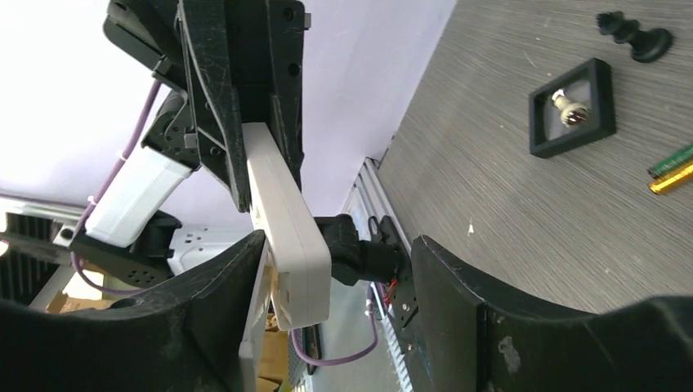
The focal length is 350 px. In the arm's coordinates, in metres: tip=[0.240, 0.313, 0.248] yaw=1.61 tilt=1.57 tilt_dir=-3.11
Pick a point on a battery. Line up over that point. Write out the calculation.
Battery: pixel (677, 158)
Going straight down, the gripper lands at: (341, 237)
Error right in the image ≈ 0.058 m
Error up in the image ≈ 0.090 m
Image right, in the arm's axes = (cos(yaw), sin(yaw)) = (cos(1.61), sin(1.61)) = (-0.039, 0.999)
Image up, in the arm's axes = (-sin(yaw), cos(yaw)) = (-0.999, -0.039)
Move = error right * image right + error up * image up = 0.058 * (-0.039, 0.999) + 0.090 * (-0.999, -0.039) = (-0.092, 0.054) m
Target = tip + move = (0.240, 0.313) + (-0.092, 0.054) = (0.148, 0.367) m
Length of the move = sqrt((-0.092)^2 + 0.054^2) = 0.107 m
Lined up before moving (within 0.02 m)? 0.107 >= 0.02, so no
